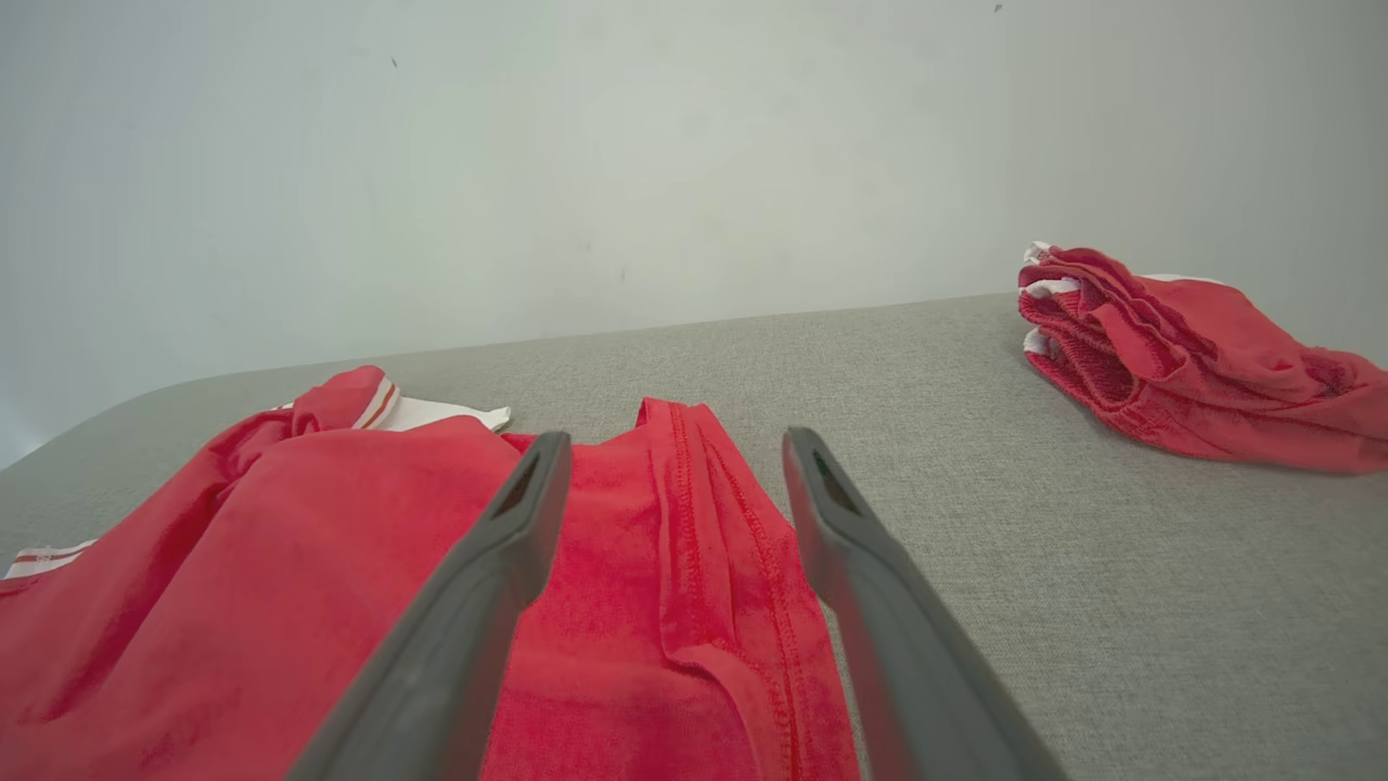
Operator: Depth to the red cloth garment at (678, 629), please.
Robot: 7.0 inches
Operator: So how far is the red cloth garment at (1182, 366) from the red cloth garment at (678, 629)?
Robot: 8.8 inches
